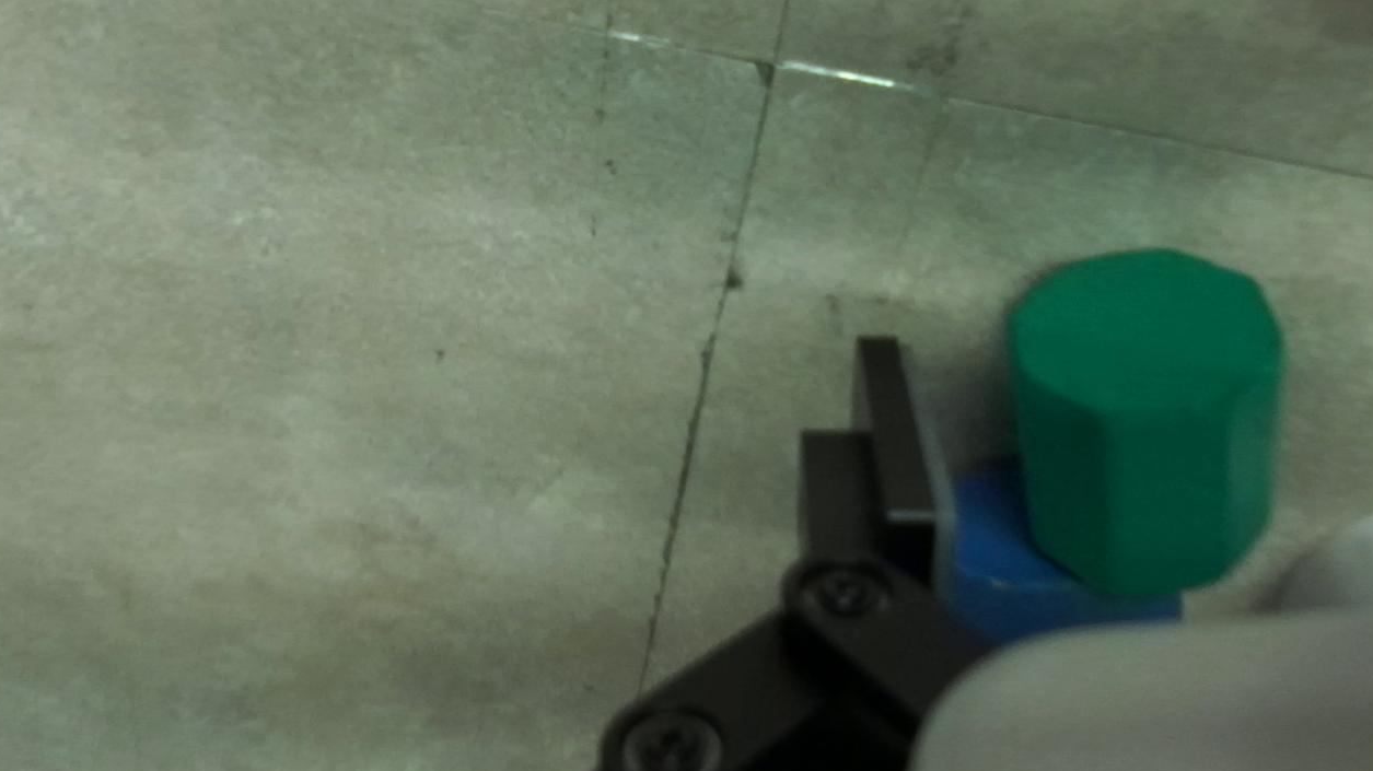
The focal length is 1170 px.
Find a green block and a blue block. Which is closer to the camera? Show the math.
Green block: pixel (1143, 334), depth ≈ 17.1 cm
Blue block: pixel (1012, 592), depth ≈ 19.6 cm
Comparison: 17.1 < 19.6
Closer to the camera: green block
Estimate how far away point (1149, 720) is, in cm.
7.5
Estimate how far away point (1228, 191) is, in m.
0.18
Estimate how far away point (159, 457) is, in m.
0.23
